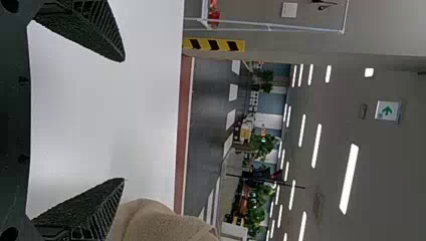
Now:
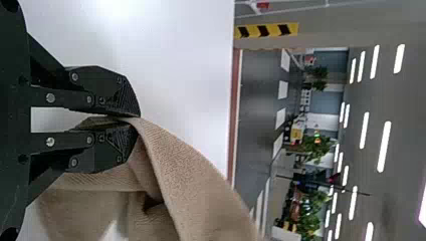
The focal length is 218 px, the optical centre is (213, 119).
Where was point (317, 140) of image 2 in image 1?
[264, 139]
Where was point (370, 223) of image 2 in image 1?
[304, 212]
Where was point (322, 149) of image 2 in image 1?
[267, 147]
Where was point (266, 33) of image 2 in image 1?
[216, 48]
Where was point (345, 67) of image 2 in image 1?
[288, 72]
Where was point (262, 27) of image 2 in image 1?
[213, 42]
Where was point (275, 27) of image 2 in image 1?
[224, 43]
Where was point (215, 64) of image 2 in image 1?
[162, 118]
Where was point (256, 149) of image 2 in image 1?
[207, 150]
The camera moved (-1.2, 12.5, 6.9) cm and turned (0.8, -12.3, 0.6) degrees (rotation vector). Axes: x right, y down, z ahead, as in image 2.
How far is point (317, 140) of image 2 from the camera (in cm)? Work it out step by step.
In image 1: (264, 139)
Lens distortion: small
Corrected for the turn = (264, 139) rotated by (-0.8, 12.3, -0.6) degrees = (317, 143)
Shift in y = 143 − 140 = 3 px, too small to triangulate
Depth ≈ 853.8 cm
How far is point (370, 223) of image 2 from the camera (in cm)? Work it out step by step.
In image 1: (304, 212)
Lens distortion: small
Corrected for the turn = (304, 212) rotated by (-0.8, 12.3, -0.6) degrees = (367, 226)
Shift in x = 367 − 370 = -3 px, too small to triangulate
Depth ≈ 553.3 cm
